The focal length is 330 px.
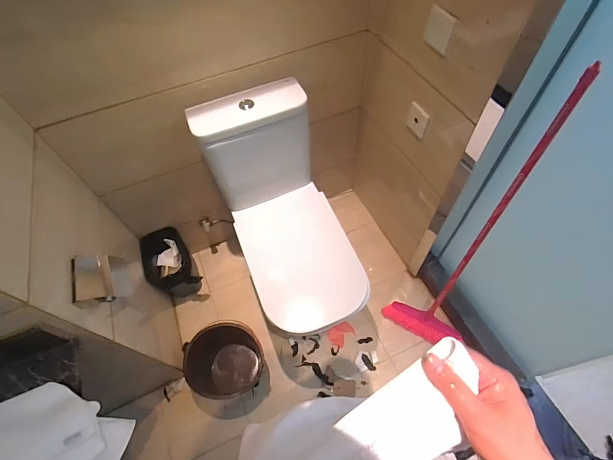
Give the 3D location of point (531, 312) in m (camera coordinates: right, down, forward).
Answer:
(0.730, 0.268, 1.059)

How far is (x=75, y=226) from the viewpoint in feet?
2.962

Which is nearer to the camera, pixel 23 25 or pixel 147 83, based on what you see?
pixel 23 25

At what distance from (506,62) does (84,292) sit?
1.073 m

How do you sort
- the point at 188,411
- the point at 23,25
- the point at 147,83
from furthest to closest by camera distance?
1. the point at 188,411
2. the point at 147,83
3. the point at 23,25

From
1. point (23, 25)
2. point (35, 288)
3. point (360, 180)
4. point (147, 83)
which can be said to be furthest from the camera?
point (360, 180)

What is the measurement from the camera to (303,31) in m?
1.159

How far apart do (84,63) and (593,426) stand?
6.384 feet

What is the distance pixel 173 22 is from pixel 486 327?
1492mm

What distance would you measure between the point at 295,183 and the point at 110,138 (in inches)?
25.37

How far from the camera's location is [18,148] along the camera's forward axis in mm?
782

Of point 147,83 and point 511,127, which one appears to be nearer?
point 511,127

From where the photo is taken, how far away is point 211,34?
1.114m

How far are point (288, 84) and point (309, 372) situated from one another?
3.451ft

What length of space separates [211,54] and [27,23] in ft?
1.666

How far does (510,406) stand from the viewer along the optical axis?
272mm

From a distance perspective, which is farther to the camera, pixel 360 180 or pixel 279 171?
pixel 360 180

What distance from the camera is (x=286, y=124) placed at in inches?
40.09

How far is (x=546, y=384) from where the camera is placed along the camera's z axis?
1.154m

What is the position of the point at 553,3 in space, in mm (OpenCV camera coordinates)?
(397, -363, 523)

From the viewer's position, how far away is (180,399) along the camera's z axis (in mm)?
1248

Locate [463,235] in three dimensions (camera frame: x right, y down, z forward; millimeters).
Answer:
(567, 20, 1180)

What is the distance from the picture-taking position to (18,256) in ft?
2.140
